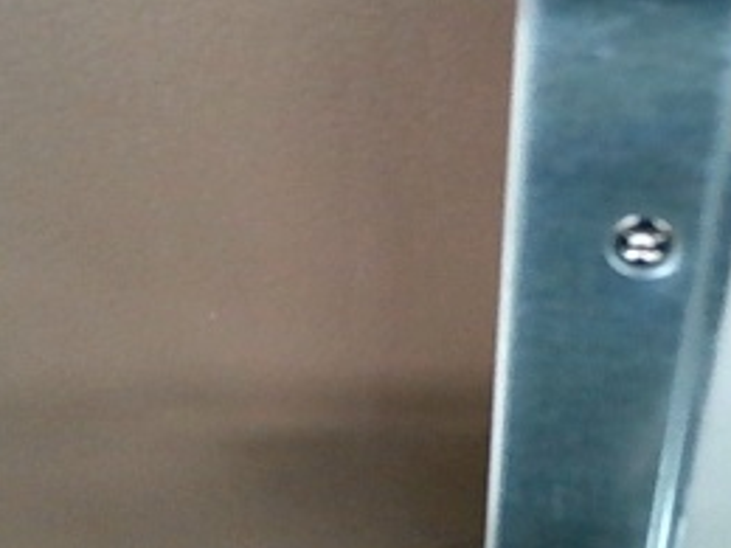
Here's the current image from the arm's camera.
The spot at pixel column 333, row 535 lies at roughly 16.6 cm from the camera.
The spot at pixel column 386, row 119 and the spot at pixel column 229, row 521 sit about 7.0 cm from each other.
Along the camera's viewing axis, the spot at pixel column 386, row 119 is 13.0 cm out.
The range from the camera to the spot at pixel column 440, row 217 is 13.6 cm.
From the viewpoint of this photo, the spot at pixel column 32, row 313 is 15.0 cm away.
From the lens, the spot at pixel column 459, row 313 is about 14.3 cm away.
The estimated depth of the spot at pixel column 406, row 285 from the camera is 14.2 cm.
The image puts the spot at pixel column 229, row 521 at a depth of 16.6 cm.
